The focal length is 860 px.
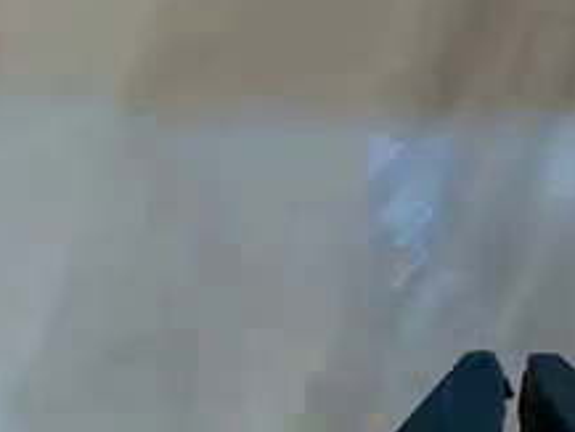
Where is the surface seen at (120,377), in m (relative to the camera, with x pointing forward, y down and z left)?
(0.145, 0.026, 0.026)

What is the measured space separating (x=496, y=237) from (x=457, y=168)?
0.042 feet

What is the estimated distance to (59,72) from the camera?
144 millimetres

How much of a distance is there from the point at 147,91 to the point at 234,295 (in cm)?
3.5

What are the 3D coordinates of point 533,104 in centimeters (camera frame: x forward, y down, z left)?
(13.4, -1.8, -3.9)

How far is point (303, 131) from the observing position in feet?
0.457

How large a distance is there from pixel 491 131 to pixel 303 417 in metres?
0.056

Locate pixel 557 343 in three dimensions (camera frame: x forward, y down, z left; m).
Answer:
(0.135, 0.021, -0.044)

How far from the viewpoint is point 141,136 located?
142mm

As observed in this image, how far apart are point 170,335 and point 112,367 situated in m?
0.011

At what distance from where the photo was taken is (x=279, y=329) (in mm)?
141

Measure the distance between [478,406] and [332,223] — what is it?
0.059 metres

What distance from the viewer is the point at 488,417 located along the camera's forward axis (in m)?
0.082

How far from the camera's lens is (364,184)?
13.9 centimetres

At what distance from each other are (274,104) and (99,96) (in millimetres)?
27

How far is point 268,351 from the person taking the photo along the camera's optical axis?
0.141 m

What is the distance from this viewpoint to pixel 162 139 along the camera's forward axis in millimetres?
142

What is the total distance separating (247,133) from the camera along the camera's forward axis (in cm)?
14.0
